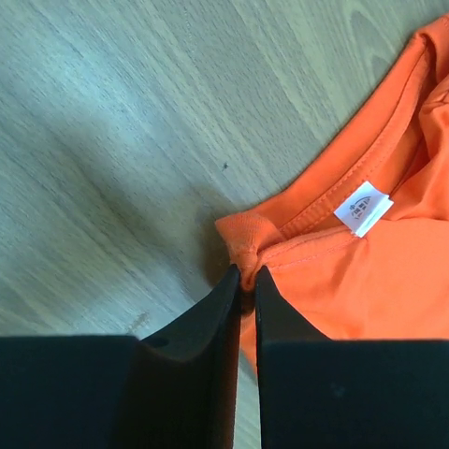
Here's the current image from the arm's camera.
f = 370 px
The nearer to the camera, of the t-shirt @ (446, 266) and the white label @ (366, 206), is the white label.
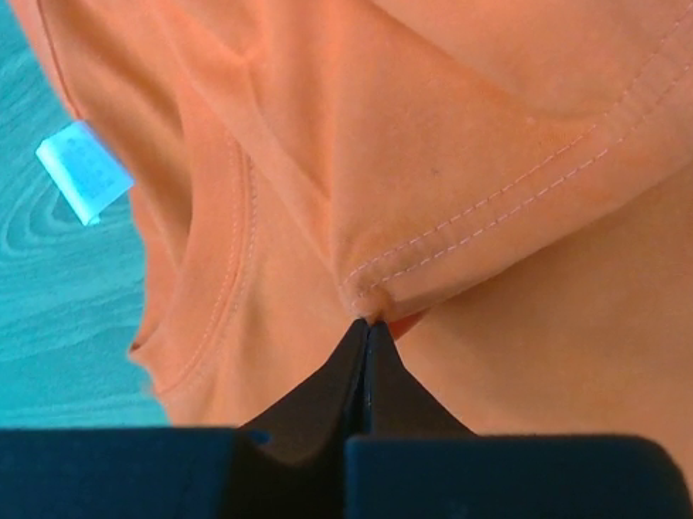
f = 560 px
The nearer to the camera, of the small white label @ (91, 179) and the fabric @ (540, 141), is the fabric.
